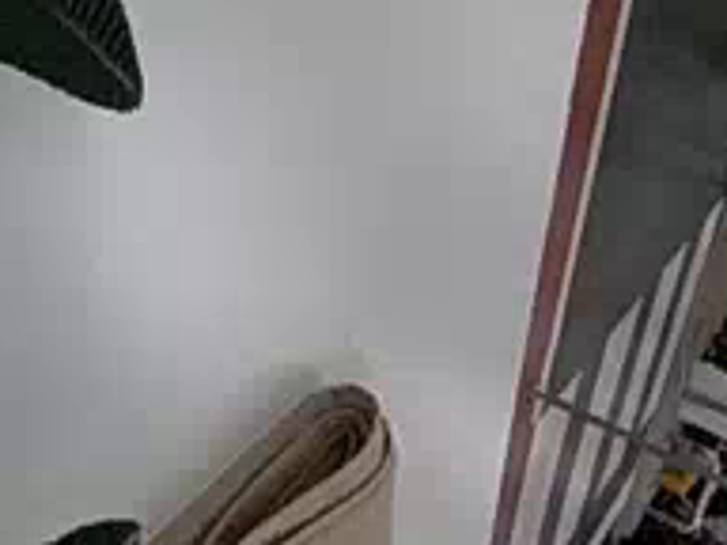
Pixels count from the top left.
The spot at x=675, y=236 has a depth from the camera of 487.5 cm.
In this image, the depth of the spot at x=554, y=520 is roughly 492.5 cm.
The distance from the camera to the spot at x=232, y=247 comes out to 33.9 cm.
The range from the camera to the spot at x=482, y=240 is 54.2 cm.
